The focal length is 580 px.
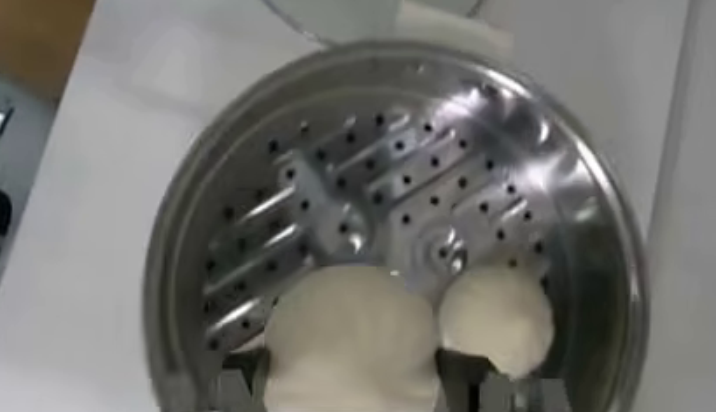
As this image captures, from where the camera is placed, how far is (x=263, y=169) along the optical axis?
0.397 meters

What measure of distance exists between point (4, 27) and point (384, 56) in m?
1.314

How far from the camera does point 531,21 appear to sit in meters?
0.658

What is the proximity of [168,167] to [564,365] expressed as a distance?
38.2 cm

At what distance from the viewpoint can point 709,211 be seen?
2.024 feet

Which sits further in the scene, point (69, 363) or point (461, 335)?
point (69, 363)

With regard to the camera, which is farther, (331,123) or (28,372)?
(28,372)

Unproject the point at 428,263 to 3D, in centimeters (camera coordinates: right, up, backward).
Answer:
(4.9, -4.1, -41.3)

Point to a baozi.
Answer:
(350,344)

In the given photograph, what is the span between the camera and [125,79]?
554mm

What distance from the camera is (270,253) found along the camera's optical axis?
0.391m

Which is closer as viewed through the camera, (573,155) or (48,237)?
(573,155)

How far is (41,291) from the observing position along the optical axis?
19.95 inches

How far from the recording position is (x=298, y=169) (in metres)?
0.402

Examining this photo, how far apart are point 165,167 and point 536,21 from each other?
43.0cm

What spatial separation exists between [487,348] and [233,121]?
0.691ft

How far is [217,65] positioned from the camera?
57.2 cm

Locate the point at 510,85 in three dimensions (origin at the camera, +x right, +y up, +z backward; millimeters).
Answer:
(93, 74, -366)
